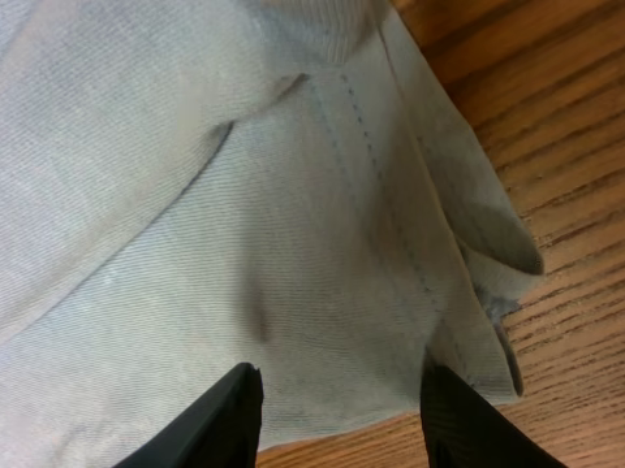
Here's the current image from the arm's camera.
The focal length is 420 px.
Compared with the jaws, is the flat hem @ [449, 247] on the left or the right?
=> Right.
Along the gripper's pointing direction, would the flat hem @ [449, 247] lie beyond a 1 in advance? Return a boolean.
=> False
